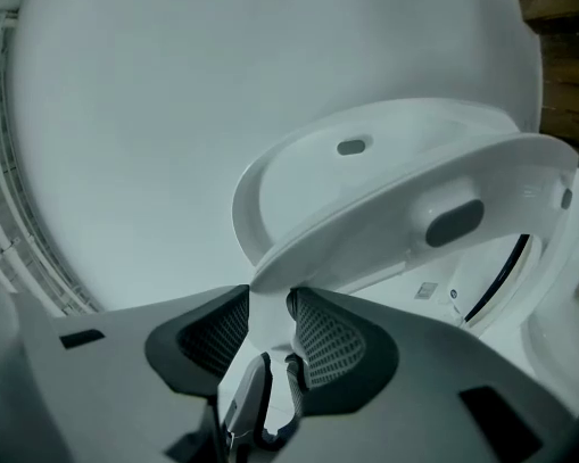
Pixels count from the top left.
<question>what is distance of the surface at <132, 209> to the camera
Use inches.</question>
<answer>approx. 16.3 inches</answer>
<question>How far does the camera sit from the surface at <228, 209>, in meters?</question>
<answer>approx. 0.375 meters</answer>
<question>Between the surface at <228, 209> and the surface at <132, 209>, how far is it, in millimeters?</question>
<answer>approx. 351 millimeters</answer>
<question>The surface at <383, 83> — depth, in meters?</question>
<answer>approx. 0.218 meters</answer>
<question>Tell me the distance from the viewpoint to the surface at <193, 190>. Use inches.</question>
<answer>approx. 14.1 inches</answer>
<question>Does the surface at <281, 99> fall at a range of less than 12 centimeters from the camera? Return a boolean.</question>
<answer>false</answer>
